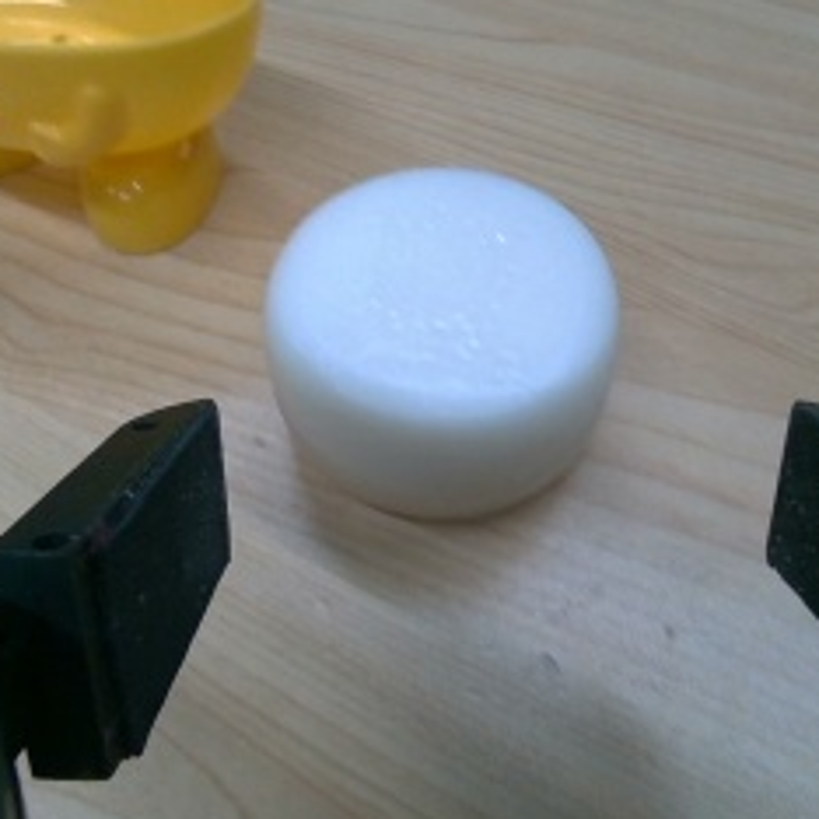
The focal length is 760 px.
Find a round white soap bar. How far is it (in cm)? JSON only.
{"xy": [439, 292], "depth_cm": 13.1}
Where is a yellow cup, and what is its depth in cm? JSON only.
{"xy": [89, 85], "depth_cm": 14.3}
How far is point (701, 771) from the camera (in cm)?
12.5
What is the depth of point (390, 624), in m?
0.14
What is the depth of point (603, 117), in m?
0.22
